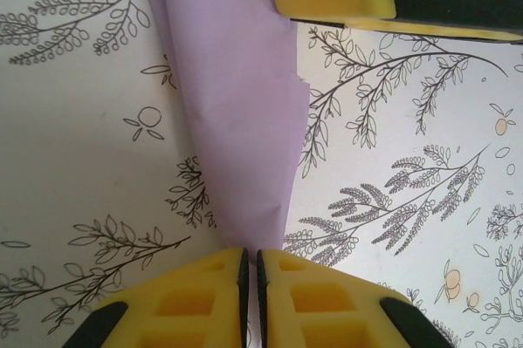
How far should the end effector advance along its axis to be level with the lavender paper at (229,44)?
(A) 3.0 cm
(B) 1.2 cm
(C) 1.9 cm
(A) 3.0 cm
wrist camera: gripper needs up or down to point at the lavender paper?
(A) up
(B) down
(A) up
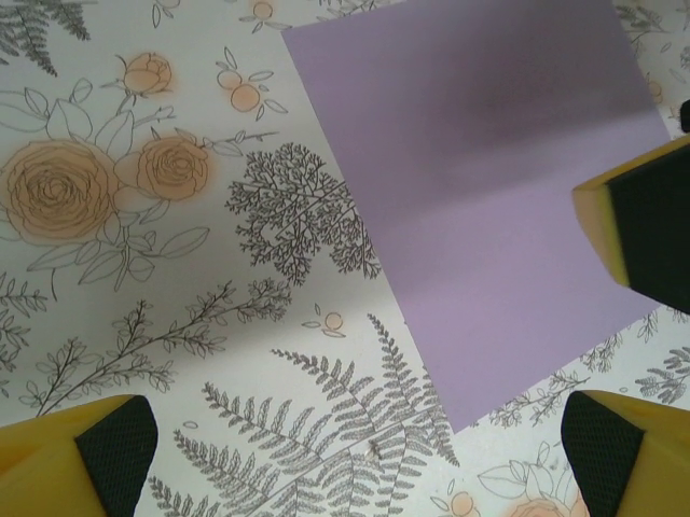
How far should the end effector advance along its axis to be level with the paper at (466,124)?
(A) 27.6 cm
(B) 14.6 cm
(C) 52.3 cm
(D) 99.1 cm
(B) 14.6 cm
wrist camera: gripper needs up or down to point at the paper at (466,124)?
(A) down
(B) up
(B) up
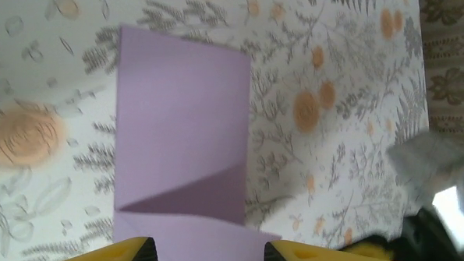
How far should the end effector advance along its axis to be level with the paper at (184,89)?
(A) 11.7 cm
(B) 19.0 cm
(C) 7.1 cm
(A) 11.7 cm
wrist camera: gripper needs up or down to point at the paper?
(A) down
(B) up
(B) up
